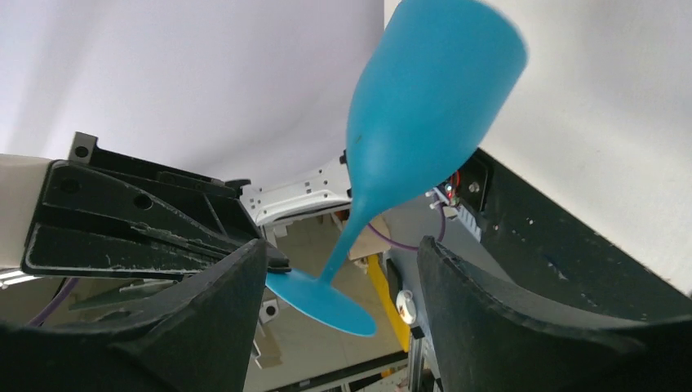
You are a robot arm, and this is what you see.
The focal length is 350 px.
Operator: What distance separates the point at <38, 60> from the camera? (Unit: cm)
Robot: 57.2 cm from the camera.
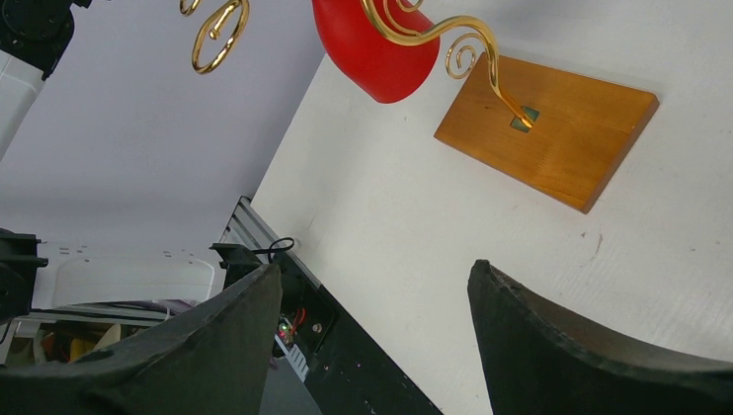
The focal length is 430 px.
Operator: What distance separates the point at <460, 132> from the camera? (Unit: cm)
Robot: 51.1 cm from the camera.
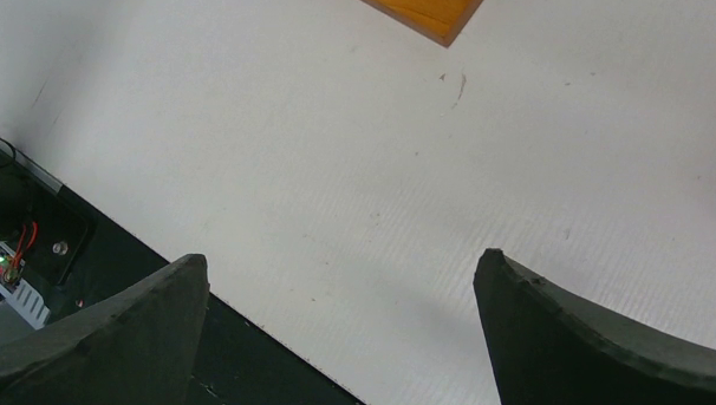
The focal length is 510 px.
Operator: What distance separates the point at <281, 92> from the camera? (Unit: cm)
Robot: 42.6 cm from the camera.
